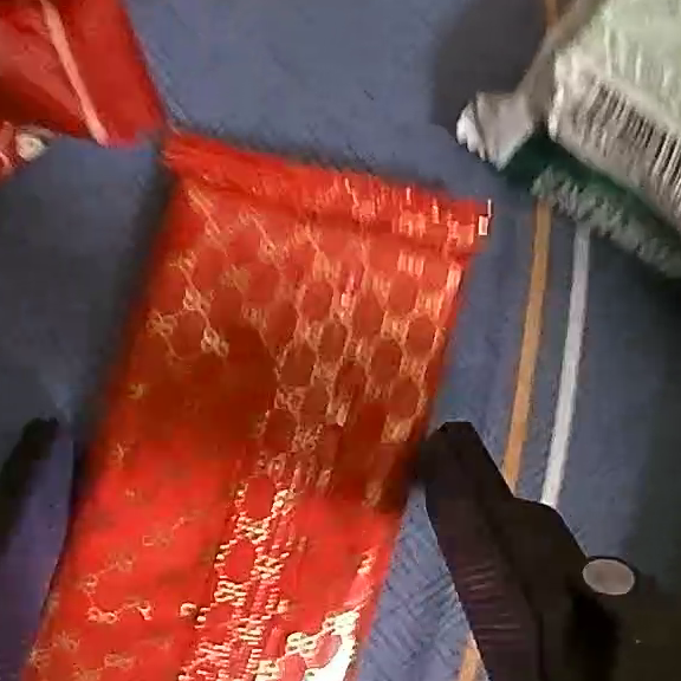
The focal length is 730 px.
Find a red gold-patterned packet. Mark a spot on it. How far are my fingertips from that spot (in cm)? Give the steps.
Where the fingertips would meet: at (244, 438), depth ≈ 13.1 cm
Red gold-patterned packet: at (271, 396), depth ≈ 12.0 cm
Ahead = object depth - fingertip depth = 12.0 - 13.1 = -1.1 cm
Right of the fingertips ≈ 0.5 cm
Down from the fingertips ≈ -1.0 cm
Total distance = √(ahead² + right² + down²) = √((-1.1)² + 0.5² + (-1.0)²) = 1.6 cm
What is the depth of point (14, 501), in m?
0.09
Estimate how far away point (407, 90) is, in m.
0.14
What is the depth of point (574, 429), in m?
0.13
